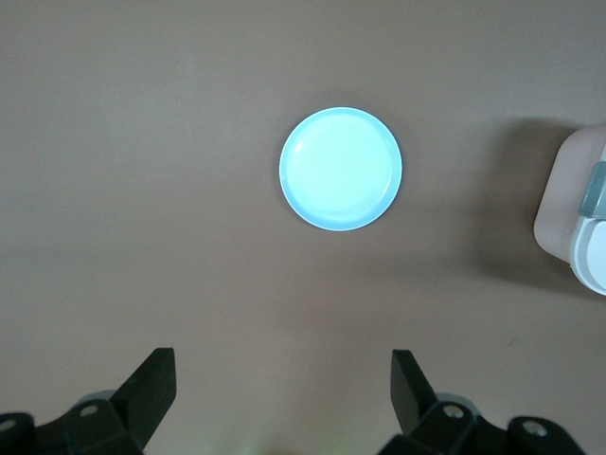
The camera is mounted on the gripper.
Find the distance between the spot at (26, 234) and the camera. Estimated at 0.621 meters.
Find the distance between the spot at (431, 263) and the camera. Estimated at 0.599 meters.
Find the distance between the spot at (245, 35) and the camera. Estimated at 0.546 meters.
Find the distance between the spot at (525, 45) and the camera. Estimated at 0.531 meters.
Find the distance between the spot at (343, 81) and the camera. Estimated at 0.552 meters.
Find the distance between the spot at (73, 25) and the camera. Estimated at 0.554 meters.
